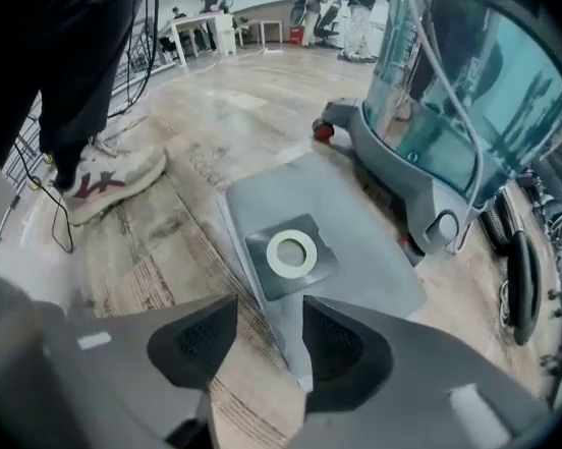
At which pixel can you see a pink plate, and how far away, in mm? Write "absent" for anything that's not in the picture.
absent
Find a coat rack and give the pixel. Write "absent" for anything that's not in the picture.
absent
Point to a grey dust bag. Write "absent" for anything that's not in the picture.
(x=352, y=241)
